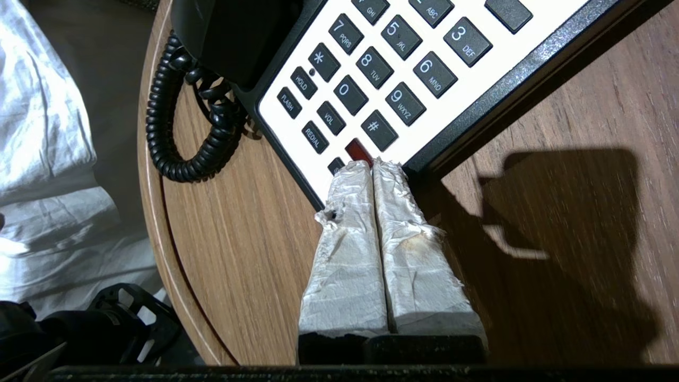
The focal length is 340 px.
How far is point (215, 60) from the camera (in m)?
0.160
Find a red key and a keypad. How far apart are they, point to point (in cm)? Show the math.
Red key: at (357, 151), depth ≈ 14.9 cm
Keypad: at (382, 79), depth ≈ 13.7 cm
Difference in the image plane ≈ 2.9 cm
Depth difference = 14.9 - 13.7 = 1.2 cm
Distance = √(difference in the image plane² + depth difference²) = √(2.9² + 1.2²) = 3.1 cm
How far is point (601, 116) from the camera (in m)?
0.138
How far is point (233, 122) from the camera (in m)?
0.213
